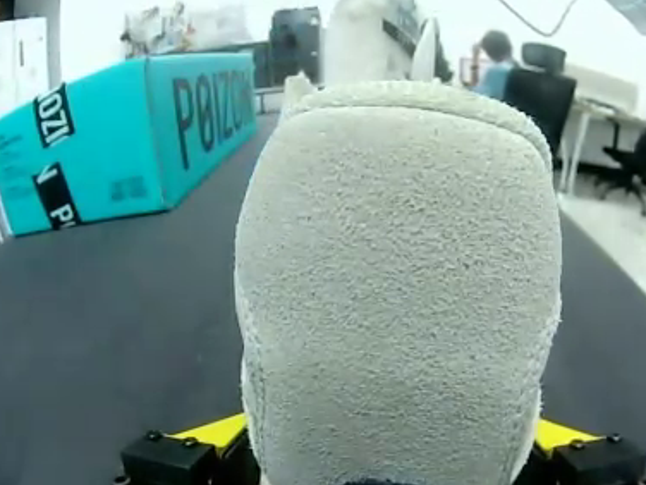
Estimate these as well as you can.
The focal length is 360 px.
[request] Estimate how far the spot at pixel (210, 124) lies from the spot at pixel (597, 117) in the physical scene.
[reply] 9.9 ft.
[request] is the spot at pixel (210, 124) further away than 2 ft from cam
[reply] No.
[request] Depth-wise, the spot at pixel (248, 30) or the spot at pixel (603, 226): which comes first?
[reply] The spot at pixel (603, 226).
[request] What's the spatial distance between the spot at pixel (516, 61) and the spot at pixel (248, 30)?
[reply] 6.6 ft.
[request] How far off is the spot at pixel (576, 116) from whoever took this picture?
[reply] 7.7 ft.
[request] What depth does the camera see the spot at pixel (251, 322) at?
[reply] 0.2 ft.
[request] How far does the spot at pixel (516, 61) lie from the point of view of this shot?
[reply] 5.4 ft.
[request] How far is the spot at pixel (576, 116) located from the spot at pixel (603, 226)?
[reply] 3.6 ft.
